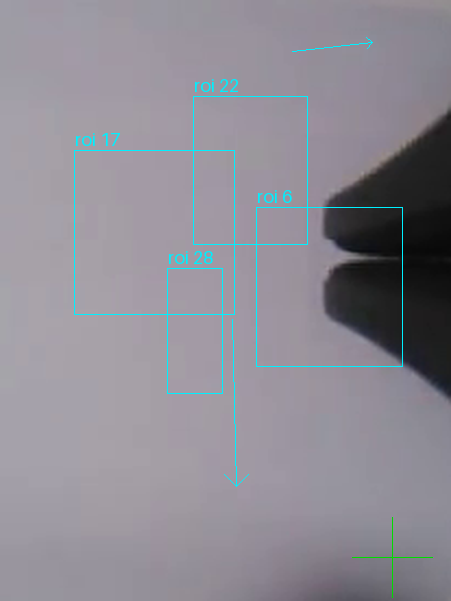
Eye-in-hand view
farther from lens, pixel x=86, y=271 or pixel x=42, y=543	pixel x=42, y=543
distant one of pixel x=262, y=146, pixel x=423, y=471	pixel x=423, y=471
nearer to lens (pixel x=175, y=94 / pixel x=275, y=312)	pixel x=175, y=94
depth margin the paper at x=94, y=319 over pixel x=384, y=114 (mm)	42
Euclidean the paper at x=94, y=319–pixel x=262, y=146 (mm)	74
